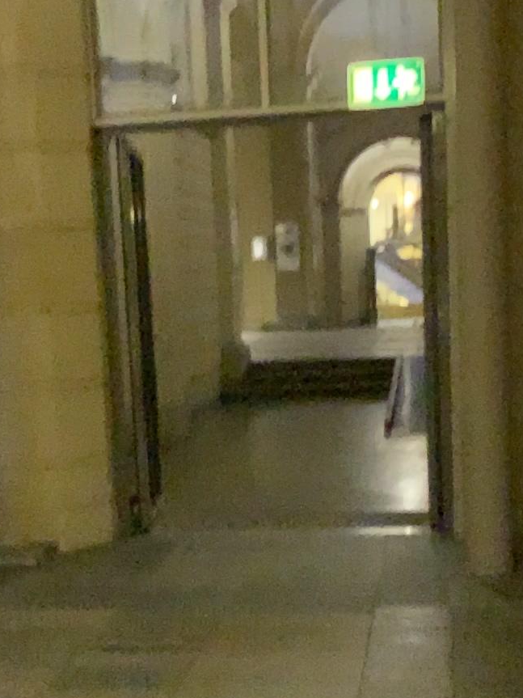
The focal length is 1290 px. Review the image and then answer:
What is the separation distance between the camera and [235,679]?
4.23 m

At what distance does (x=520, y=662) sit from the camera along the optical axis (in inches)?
173

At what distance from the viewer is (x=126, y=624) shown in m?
4.90

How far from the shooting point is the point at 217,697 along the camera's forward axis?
4.05 meters
